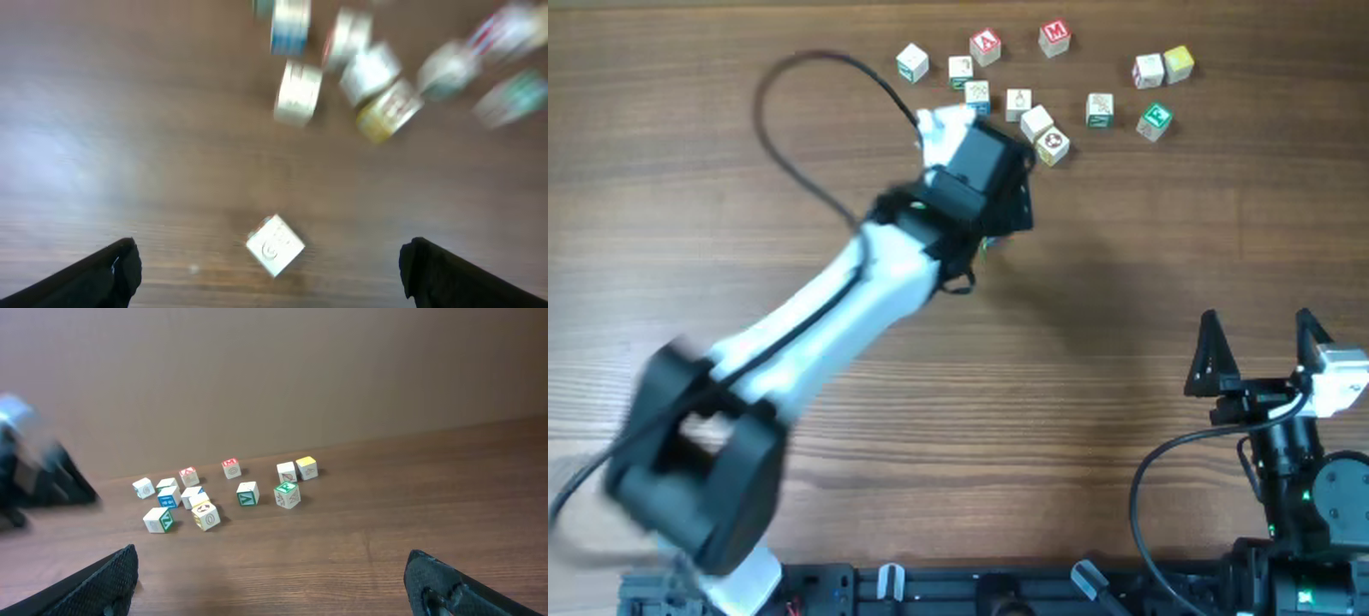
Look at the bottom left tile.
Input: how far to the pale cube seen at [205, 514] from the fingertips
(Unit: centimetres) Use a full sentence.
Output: The pale cube seen at [205, 514] lies roughly 34 centimeters from the fingertips.
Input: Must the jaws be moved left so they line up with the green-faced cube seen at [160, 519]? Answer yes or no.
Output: Yes.
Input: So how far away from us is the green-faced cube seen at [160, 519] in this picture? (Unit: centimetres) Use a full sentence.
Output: In this image, the depth of the green-faced cube seen at [160, 519] is roughly 44 centimeters.
